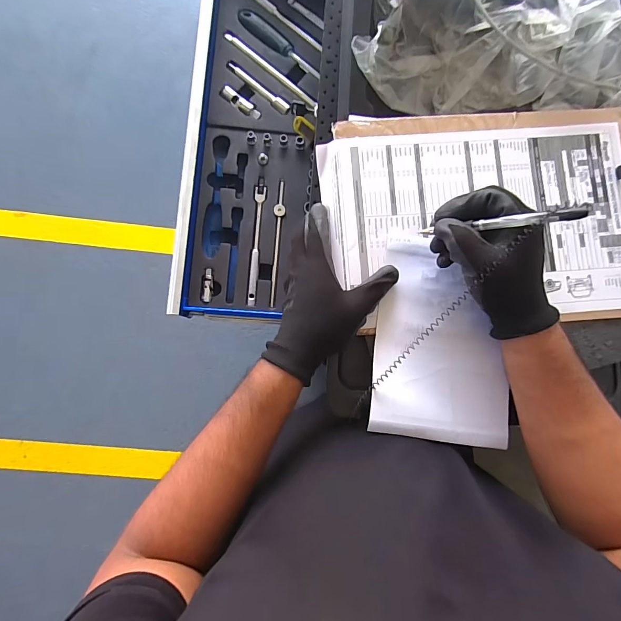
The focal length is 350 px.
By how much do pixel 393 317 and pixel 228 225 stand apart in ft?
1.013

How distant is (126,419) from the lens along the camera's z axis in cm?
156.0

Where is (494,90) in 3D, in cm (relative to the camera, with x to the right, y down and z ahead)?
(23.7, -28.3, 45.1)

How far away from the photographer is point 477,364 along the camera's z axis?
367mm

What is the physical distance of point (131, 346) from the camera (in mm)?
1545

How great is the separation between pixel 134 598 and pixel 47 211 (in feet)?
5.691

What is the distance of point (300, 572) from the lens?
0.198 metres

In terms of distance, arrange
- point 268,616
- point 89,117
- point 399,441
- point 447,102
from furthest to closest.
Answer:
point 89,117, point 447,102, point 399,441, point 268,616

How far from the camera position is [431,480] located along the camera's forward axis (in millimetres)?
284

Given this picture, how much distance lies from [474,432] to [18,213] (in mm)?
1922

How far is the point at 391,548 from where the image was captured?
0.716 feet

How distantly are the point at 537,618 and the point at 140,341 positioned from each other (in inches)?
63.54

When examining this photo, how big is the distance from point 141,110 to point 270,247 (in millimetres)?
1415

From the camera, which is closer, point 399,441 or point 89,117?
point 399,441

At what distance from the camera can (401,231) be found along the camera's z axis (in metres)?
0.383

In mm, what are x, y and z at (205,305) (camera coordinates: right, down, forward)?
(-157, -7, 530)

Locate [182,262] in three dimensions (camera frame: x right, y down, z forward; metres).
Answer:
(-0.181, -0.068, 0.503)

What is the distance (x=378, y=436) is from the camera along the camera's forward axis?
0.341 m

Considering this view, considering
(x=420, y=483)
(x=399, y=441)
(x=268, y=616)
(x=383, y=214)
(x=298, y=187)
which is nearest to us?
(x=268, y=616)

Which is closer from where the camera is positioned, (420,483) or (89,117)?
(420,483)

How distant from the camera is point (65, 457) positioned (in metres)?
1.402

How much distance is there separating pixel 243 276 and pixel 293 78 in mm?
347
